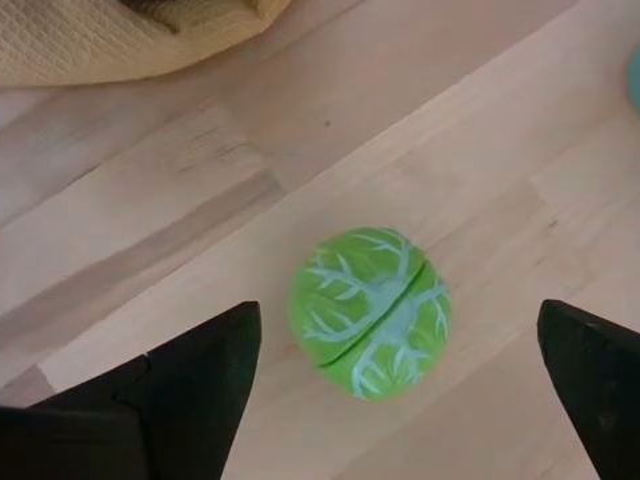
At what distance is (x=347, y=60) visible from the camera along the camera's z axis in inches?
6.12

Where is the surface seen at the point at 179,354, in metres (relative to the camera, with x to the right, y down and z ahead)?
(-0.024, 0.020, 0.075)

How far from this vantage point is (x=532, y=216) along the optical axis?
0.509ft

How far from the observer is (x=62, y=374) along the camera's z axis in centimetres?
14.4

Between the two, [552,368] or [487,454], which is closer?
[552,368]

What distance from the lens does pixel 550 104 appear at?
0.16 meters

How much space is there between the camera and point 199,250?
0.478ft

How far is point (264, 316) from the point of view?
14.7 centimetres

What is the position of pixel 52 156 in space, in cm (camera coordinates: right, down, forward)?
(-8.6, -2.7, 14.5)

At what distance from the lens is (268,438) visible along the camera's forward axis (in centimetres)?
14.5

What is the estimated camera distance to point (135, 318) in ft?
0.47

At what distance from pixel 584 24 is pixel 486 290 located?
0.375ft

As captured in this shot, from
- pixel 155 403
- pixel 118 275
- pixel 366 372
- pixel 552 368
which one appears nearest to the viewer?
pixel 155 403

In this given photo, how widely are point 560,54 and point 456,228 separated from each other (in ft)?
0.27

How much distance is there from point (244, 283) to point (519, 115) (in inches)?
4.69

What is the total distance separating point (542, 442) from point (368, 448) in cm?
6.3

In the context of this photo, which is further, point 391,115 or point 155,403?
point 391,115

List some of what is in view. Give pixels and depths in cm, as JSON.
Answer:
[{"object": "small green cabbage", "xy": [370, 312], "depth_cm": 11.6}]
